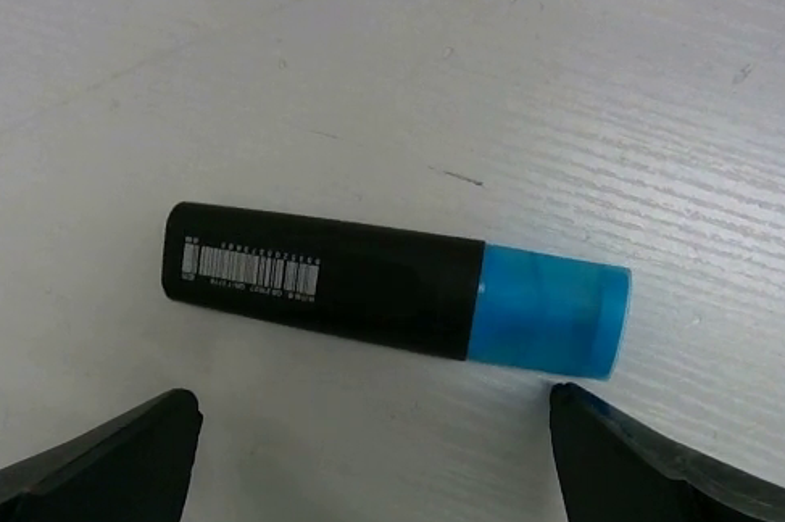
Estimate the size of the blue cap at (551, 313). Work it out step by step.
True size ~ 3.0 cm
Edges: (476, 301), (622, 325)
Size in the image = sqrt((622 - 476)**2 + (325 - 301)**2) = 148 px
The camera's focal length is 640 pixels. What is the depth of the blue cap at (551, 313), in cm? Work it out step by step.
Depth = focal length * true size / size in the image = 640 * 3.0 / 148 = 13.0 cm
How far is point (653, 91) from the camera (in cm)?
14.3
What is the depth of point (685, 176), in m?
0.14
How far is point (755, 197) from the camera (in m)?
0.14
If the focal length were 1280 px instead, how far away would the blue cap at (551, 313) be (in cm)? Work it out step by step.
Depth = focal length * true size / size in the image = 1280 * 3.0 / 148 = 25.9 cm
